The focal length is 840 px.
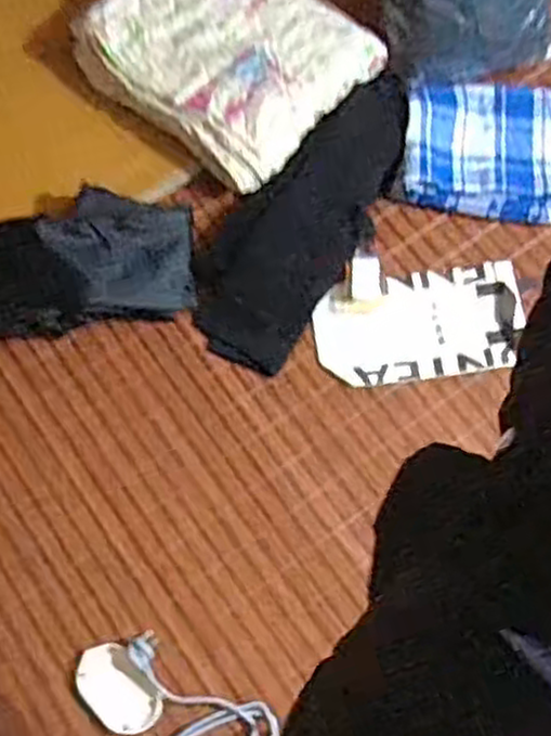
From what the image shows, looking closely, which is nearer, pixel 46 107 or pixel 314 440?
pixel 314 440

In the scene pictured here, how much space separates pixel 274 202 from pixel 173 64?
0.881ft

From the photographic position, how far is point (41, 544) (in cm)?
118.9

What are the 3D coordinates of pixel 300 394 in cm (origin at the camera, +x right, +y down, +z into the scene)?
(3.7, 3.9, 124.0)

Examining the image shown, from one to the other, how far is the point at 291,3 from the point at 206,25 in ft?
0.47

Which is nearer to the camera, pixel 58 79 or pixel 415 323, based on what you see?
pixel 415 323

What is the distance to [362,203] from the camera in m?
1.31

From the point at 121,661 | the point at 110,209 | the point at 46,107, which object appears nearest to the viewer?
the point at 121,661

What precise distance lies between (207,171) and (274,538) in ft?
1.92

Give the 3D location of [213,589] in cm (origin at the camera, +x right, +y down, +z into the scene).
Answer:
(-8.6, 31.0, 116.9)

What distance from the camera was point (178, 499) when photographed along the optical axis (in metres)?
1.21

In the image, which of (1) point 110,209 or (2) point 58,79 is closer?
(1) point 110,209

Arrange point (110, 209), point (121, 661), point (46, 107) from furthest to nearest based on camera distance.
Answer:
point (46, 107) > point (110, 209) > point (121, 661)

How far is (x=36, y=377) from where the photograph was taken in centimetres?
125.9

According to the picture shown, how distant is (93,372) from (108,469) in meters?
0.15

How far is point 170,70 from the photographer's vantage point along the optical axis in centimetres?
133.0

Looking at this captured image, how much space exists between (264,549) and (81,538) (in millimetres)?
260

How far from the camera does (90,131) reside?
138.7 cm

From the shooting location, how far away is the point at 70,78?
1419 mm

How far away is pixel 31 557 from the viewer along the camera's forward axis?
46.65 inches

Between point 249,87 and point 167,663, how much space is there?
85.1 cm

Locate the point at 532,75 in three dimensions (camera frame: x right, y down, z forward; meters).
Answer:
(0.419, -0.477, 1.380)

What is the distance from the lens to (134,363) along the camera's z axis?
127.6cm
